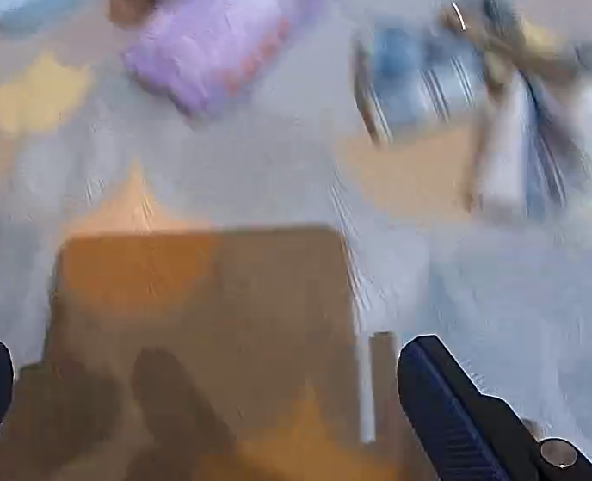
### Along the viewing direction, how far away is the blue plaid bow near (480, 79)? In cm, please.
14.8 cm

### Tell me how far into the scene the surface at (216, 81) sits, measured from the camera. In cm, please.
16.6 cm

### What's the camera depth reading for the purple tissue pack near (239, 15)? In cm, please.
16.3 cm

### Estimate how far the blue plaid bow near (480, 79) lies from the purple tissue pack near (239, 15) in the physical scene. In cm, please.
8.0 cm

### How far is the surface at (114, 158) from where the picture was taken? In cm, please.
17.8 cm

